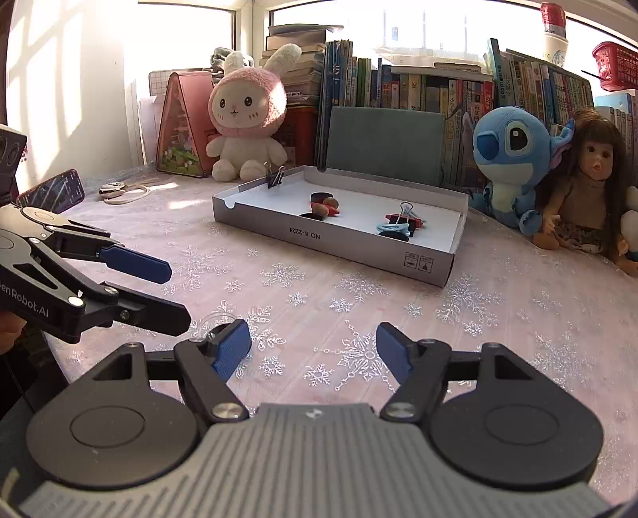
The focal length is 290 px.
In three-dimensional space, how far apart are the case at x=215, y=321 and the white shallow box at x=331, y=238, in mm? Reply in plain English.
The segment joining the case at x=215, y=321 and the white shallow box at x=331, y=238 has a length of 139 millimetres.
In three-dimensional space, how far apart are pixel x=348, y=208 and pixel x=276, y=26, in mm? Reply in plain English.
The segment joining pixel x=348, y=208 and pixel x=276, y=26 has a length of 470 millimetres.
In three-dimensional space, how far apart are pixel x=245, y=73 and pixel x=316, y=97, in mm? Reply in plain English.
The segment joining pixel x=245, y=73 and pixel x=316, y=97 has a length of 163 millimetres.
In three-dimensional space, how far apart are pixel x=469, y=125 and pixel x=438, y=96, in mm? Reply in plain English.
The segment joining pixel x=469, y=125 and pixel x=438, y=96 has a length of 111 millimetres.
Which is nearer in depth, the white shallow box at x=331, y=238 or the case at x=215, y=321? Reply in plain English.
In this photo, of the white shallow box at x=331, y=238 and the case at x=215, y=321, the one closer to the camera is the case.
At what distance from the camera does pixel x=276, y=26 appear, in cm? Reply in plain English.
The range from the camera to pixel x=276, y=26 is 51.4 centimetres.
